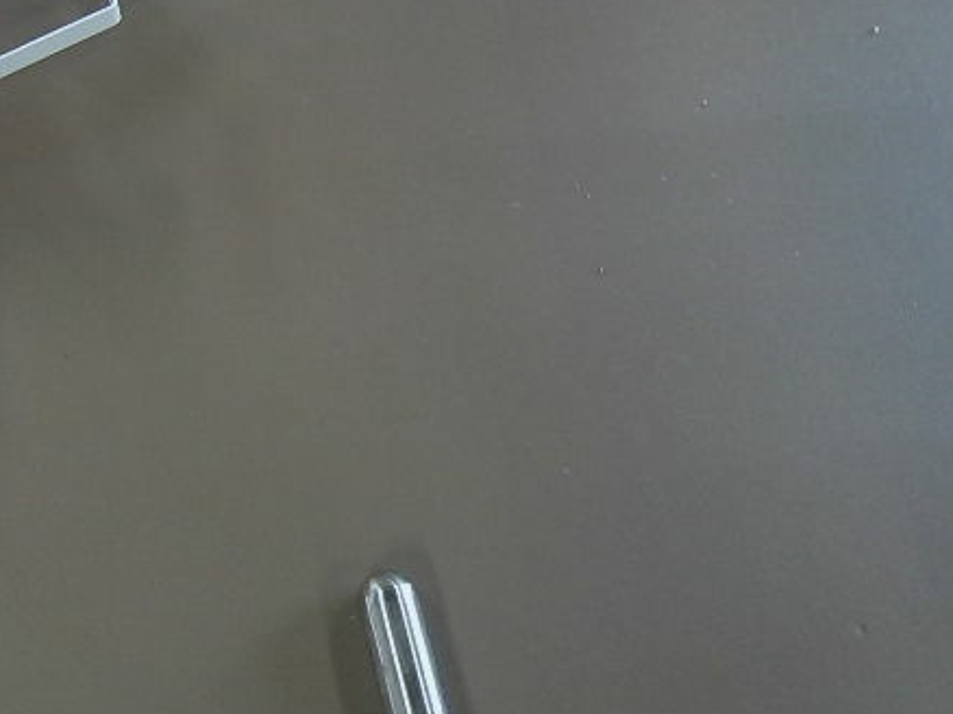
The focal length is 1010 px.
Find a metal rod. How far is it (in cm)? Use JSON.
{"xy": [403, 660], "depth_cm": 39.5}
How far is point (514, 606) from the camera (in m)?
0.418
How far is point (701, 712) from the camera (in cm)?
41.3
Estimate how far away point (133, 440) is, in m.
0.420
